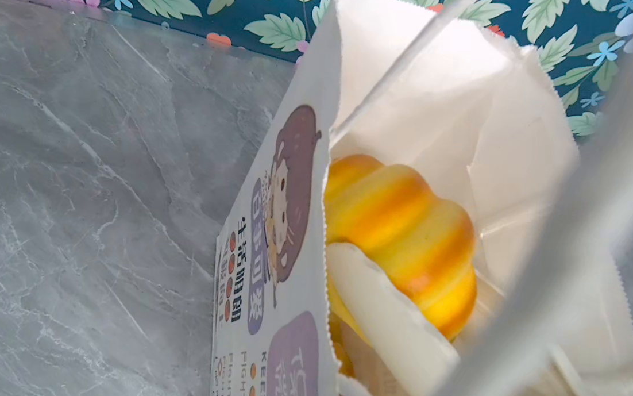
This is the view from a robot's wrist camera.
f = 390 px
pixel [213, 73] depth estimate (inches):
19
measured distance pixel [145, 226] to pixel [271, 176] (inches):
10
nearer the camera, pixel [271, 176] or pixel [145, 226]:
pixel [271, 176]
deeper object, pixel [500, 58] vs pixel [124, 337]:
pixel [124, 337]
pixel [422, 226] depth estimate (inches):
6
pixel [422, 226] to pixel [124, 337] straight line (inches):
11
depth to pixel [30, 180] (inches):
14
